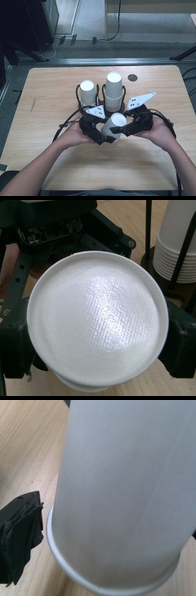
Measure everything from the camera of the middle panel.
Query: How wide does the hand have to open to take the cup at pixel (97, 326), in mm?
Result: 56 millimetres
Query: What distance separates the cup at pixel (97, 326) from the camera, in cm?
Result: 7.3 centimetres
